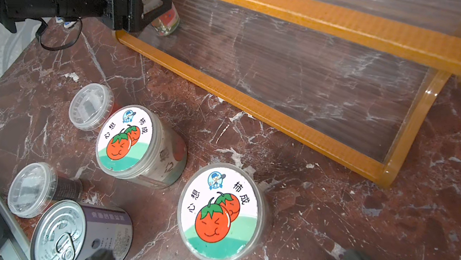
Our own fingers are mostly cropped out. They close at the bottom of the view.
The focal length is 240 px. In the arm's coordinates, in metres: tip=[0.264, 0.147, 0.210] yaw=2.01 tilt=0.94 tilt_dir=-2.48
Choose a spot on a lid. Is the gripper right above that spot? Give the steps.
Lid: at (33, 186)
Where the gripper would land: (279, 249)
Offset right in the picture ~ -0.330 m
Offset up in the picture ~ 0.070 m
Picture right, in the arm's axes = (cos(yaw), sin(yaw)) = (cos(2.01), sin(2.01)) = (-0.425, 0.905)
Picture up, in the arm's axes = (-sin(yaw), cos(yaw)) = (-0.905, -0.425)
Move = offset right * picture right + offset up * picture up = -0.330 * (-0.425, 0.905) + 0.070 * (-0.905, -0.425) = (0.077, -0.328) m
Goal = tip + move = (0.264, 0.147) + (0.077, -0.328) = (0.341, -0.181) m
Distance to move = sqrt(0.077**2 + (-0.328)**2) = 0.337 m
Lined up (within 0.02 m)? 0.337 >= 0.02, so no
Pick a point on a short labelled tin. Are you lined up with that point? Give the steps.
Short labelled tin: at (76, 229)
Where the gripper would land: (279, 249)
Offset right in the picture ~ -0.214 m
Offset up in the picture ~ 0.017 m
Picture right, in the arm's axes = (cos(yaw), sin(yaw)) = (cos(2.01), sin(2.01)) = (-0.425, 0.905)
Picture up, in the arm's axes = (-sin(yaw), cos(yaw)) = (-0.905, -0.425)
Move = offset right * picture right + offset up * picture up = -0.214 * (-0.425, 0.905) + 0.017 * (-0.905, -0.425) = (0.076, -0.201) m
Goal = tip + move = (0.264, 0.147) + (0.076, -0.201) = (0.340, -0.054) m
Distance to move = sqrt(0.076**2 + (-0.201)**2) = 0.215 m
Lined up (within 0.02 m)? 0.215 >= 0.02, so no
